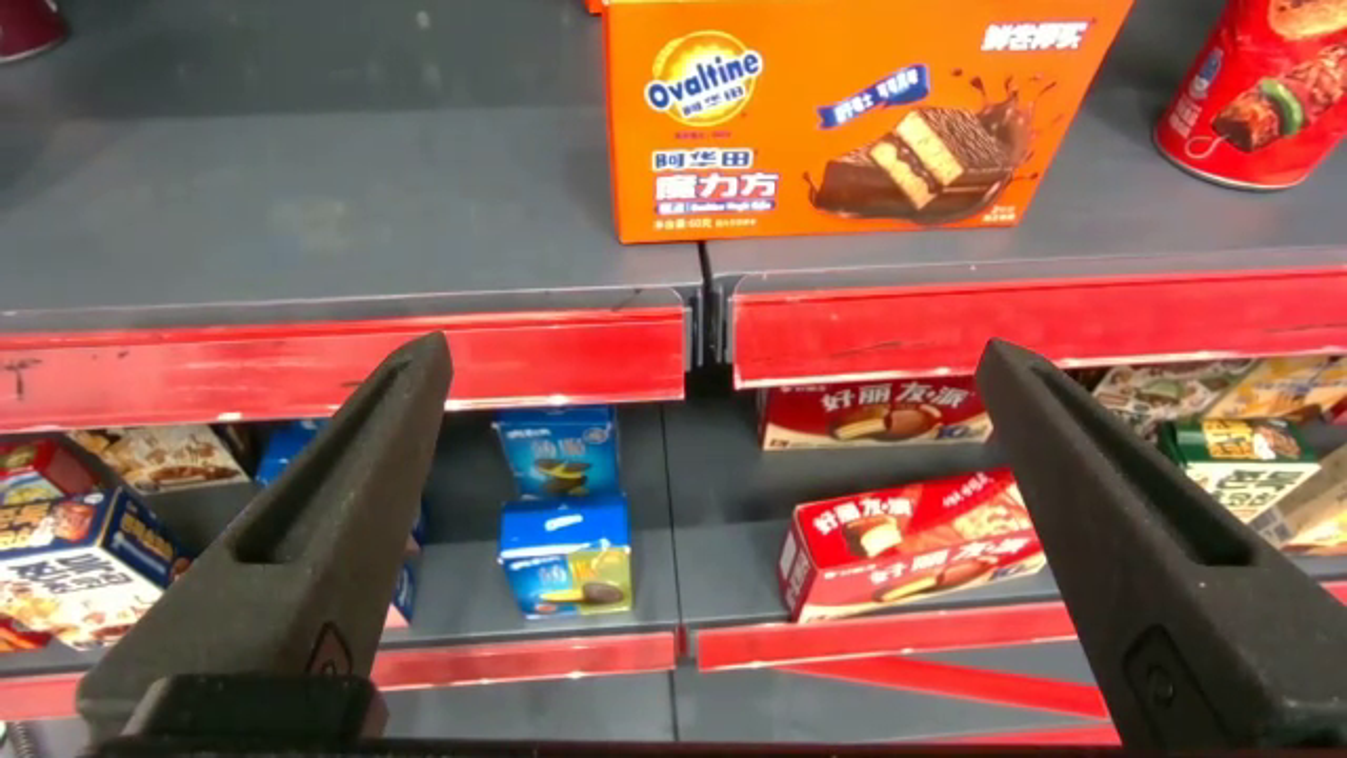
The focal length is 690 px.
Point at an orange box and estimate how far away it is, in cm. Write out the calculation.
Position in the image: (863, 116)
Edges: (609, 122), (1070, 122)
Size in pixels = 1070 - 609 = 461 px
Physical size ≈ 17.5 cm
Depth = focal length * physical size / size in pixels = 690 * 17.5 / 461 = 26.2 cm
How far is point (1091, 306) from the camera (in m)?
0.295
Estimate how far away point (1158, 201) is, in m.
0.314
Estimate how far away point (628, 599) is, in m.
0.547
